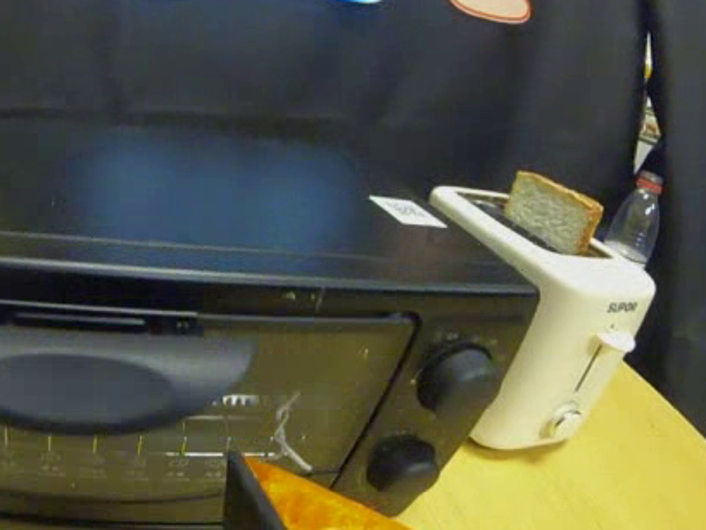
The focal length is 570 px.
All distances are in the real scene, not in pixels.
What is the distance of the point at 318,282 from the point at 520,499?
0.264 meters

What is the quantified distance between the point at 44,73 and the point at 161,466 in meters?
0.563

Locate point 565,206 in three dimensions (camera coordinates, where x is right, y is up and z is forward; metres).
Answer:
(0.166, 0.046, 0.407)

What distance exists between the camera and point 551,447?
395 millimetres

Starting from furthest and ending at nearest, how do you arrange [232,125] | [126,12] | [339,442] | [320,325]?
[232,125] → [126,12] → [339,442] → [320,325]

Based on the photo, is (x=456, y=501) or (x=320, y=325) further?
(x=456, y=501)

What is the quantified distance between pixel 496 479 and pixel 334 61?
1.976 feet

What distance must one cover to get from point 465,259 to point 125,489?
176 millimetres

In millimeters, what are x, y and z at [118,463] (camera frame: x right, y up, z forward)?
(-84, -90, 193)

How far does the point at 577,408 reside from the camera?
0.375 m

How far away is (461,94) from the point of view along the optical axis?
2.756 feet

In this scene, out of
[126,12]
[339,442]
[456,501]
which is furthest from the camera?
[126,12]

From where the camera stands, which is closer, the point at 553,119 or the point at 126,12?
the point at 126,12

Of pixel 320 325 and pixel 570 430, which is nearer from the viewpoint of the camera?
pixel 320 325

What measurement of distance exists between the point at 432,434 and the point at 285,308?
0.370 ft

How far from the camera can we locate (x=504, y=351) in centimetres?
23.5

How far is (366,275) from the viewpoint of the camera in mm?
197

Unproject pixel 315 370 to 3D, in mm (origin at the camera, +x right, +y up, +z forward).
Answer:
(-12, -42, 198)

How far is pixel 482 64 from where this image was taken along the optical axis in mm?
837

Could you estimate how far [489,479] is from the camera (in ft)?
1.150

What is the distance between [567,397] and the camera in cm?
36.3

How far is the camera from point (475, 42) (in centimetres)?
81.5

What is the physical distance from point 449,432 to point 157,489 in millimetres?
131
